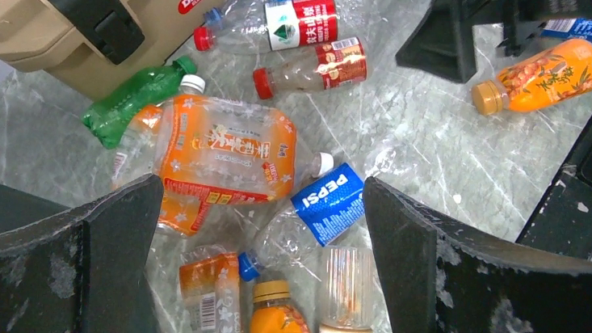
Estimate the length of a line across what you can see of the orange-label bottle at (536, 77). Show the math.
Real size ~ 5.7 cm
Edge pixels: (528, 59), (549, 105)
Size in pixels = sqrt((549 - 528)**2 + (105 - 59)**2) = 51 px
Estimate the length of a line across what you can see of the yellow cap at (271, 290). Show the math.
Real size ~ 3.7 cm
Edge pixels: (253, 293), (288, 288)
Size in pixels = sqrt((288 - 253)**2 + (293 - 288)**2) = 35 px
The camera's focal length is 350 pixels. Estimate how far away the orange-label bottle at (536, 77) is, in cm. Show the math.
Depth = focal length * real size / size in pixels = 350 * 5.7 / 51 = 39.1 cm
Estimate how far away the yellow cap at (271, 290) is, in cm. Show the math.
Depth = focal length * real size / size in pixels = 350 * 3.7 / 35 = 37.0 cm
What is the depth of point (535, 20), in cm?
25.0
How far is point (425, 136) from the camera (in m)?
0.433
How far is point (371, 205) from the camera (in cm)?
13.4
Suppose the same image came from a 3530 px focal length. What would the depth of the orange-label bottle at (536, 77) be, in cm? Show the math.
Depth = focal length * real size / size in pixels = 3530 * 5.7 / 51 = 394.5 cm
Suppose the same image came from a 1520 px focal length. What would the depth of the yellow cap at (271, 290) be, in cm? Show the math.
Depth = focal length * real size / size in pixels = 1520 * 3.7 / 35 = 160.7 cm
